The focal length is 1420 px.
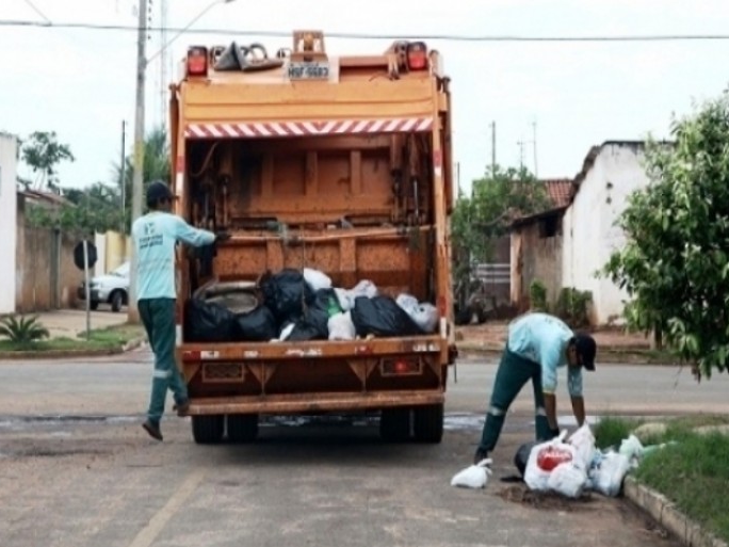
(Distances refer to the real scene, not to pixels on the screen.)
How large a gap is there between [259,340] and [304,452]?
4.39 feet

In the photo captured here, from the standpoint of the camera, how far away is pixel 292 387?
36.9ft

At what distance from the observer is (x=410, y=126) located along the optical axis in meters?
12.2

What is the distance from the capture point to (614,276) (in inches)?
340

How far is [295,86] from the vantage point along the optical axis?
40.6 feet

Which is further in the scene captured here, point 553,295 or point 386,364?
point 553,295

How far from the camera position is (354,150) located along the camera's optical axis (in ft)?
42.4

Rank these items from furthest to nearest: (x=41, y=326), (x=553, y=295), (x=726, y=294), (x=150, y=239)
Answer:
(x=553, y=295) → (x=41, y=326) → (x=150, y=239) → (x=726, y=294)

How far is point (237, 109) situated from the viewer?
12267 millimetres

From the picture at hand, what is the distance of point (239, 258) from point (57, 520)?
164 inches

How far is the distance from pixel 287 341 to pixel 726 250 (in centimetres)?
428

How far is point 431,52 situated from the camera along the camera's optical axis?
12584 mm

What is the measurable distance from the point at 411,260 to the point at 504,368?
5.87ft

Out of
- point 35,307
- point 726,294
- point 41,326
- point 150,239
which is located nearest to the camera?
point 726,294

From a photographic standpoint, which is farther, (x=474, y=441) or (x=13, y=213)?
(x=13, y=213)

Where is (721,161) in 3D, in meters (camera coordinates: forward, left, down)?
(7.93, -2.00, -0.63)

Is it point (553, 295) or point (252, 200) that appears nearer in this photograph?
point (252, 200)

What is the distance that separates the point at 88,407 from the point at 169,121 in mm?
4547

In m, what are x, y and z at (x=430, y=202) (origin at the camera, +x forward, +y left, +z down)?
(12.62, -0.58, -0.64)

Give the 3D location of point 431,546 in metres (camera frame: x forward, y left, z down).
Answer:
(8.12, -0.38, 1.56)

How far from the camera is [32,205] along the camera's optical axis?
58.9 meters

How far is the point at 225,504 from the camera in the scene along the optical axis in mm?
9419

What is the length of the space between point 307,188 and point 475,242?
2782 centimetres
